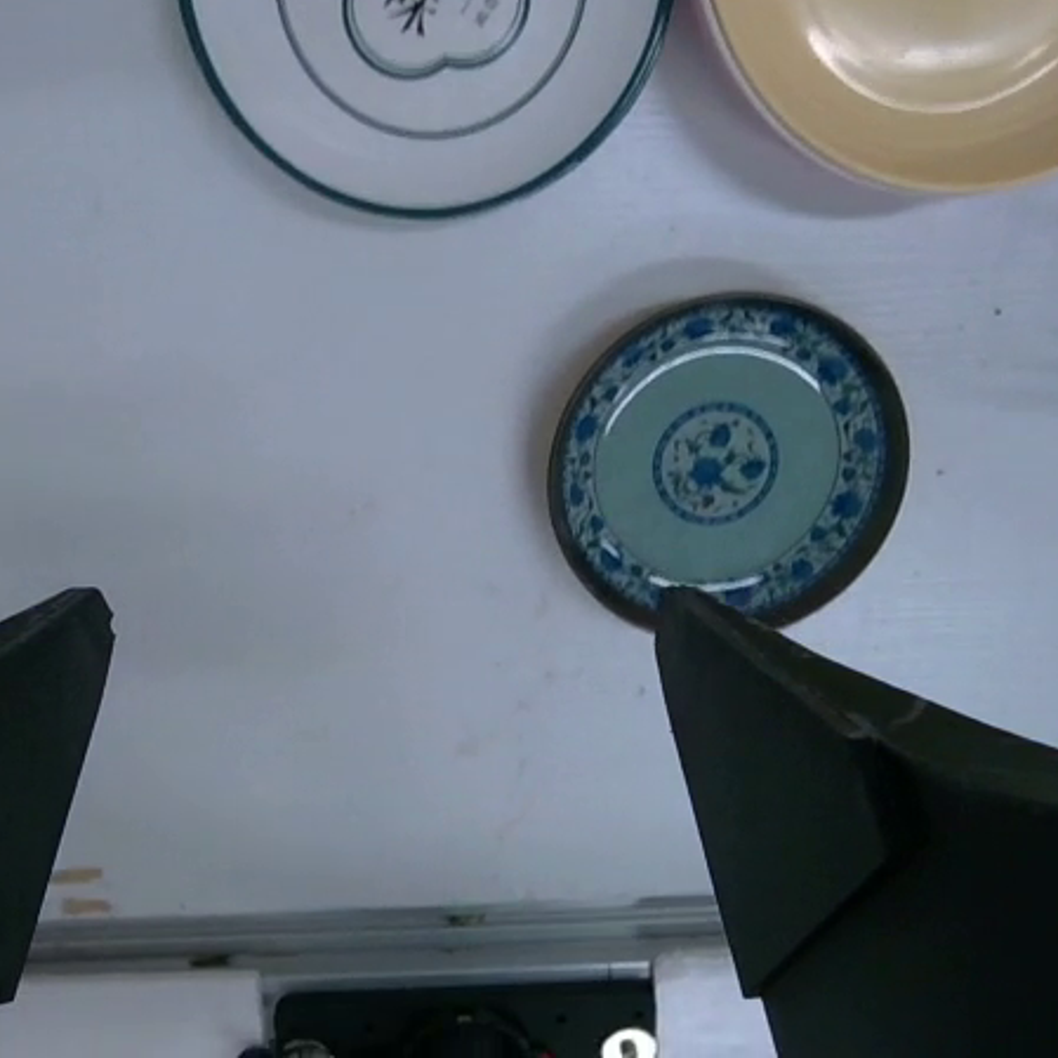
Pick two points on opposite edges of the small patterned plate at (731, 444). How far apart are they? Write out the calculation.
Actual span: about 14.8 cm
Edges: (551, 463), (907, 456)
Span in pixels = sqrt((907 - 551)^2 + (463 - 456)^2) = 356 px
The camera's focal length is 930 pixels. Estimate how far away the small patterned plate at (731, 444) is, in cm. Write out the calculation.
Distance from the camera = focal length * actual span / span in pixels = 930 * 14.8 / 356 = 38.7 cm
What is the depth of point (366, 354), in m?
0.39
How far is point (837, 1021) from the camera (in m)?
0.09
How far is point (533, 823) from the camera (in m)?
0.45
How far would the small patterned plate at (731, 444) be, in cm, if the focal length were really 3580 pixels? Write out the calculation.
Distance from the camera = focal length * actual span / span in pixels = 3580 * 14.8 / 356 = 148.8 cm
